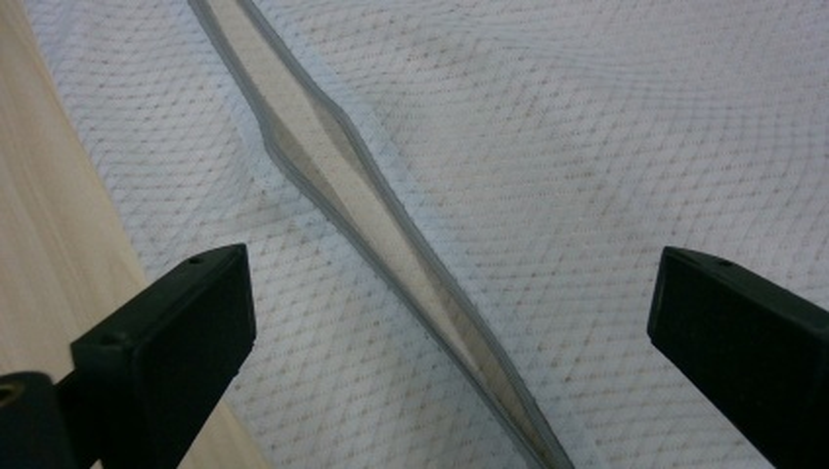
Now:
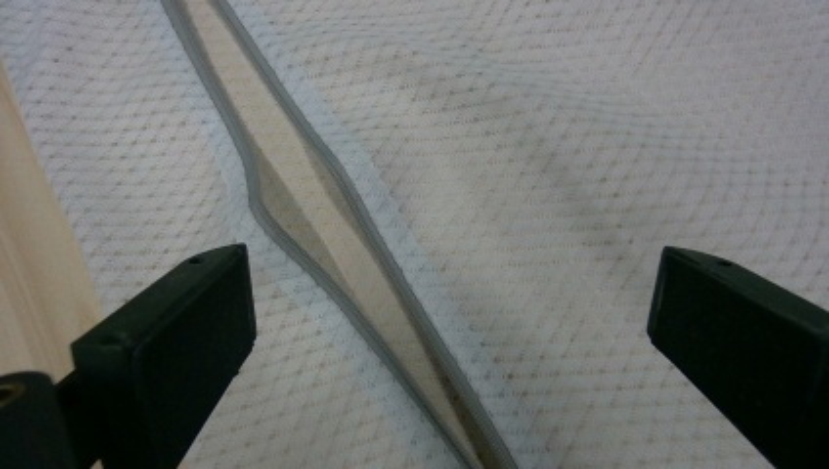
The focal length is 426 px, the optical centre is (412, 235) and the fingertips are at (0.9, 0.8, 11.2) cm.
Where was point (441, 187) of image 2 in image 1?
[436, 134]
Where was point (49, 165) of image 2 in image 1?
[81, 125]
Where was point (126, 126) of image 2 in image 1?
[149, 91]
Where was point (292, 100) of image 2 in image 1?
[299, 64]
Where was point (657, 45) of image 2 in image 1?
[624, 5]
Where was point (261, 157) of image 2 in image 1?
[272, 114]
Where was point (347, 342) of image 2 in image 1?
[356, 270]
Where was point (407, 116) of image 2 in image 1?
[404, 73]
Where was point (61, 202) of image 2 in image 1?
[93, 157]
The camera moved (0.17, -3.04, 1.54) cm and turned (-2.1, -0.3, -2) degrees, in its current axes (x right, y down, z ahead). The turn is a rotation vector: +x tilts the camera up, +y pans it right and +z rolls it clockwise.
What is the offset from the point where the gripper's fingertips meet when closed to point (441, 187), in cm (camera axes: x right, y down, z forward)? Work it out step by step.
Same point in image 1: (436, 134)
Lens distortion: small
With the camera's turn undone = (436, 134) rotated by (2.1, 0.3, 2) degrees = (442, 118)
Shift in y = 118 − 187 = -69 px
Pixels from centre = 118 − 235 = -117 px
Depth = (focal length × move down − pixels from centre × move ahead) ÷ shift = (426 × (-3.04) − (-117) × 1.54) ÷ (-69) = (-1295.04 − (-180.18)) ÷ (-69) = -1114.86 ÷ (-69) = 16.2 cm
Right of the camera = (x − centre x) × depth ÷ focal length = (441 − 412) × 16.2 ÷ 426 = 1.1 cm
Down from the camera = (y − centre y) × depth ÷ focal length = (187 − 235) × 16.2 ÷ 426 = -1.8 cm
Offset = (right, down, depth) − fingertips = (1.1, -1.8, 16.2) − (0.9, 0.8, 11.2) = (0.2, -2.6, 5.0) cm
Is that point where the fingertips would close? no
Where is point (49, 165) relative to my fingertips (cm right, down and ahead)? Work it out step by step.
Same point in image 1: (81, 125)
Lens distortion: small
With the camera's turn undone = (81, 125) rotated by (2.1, 0.3, 2) degrees = (85, 97)
Shift in y = 97 − 165 = -68 px
Pixels from centre = 97 − 235 = -138 px
Depth = (focal length × move down − pixels from centre × move ahead) ÷ shift = (426 × (-3.04) − (-138) × 1.54) ÷ (-68) = (-1295.04 − (-212.52)) ÷ (-68) = -1082.52 ÷ (-68) = 15.9 cm
Right of the camera ≈ -13.7 cm
Down from the camera ≈ -2.7 cm
Offset = (right, down, depth) − fingertips = (-13.7, -2.7, 15.9) − (0.9, 0.8, 11.2) = (-14.6, -3.5, 4.7) cm
Is that point where the fingertips would close? no
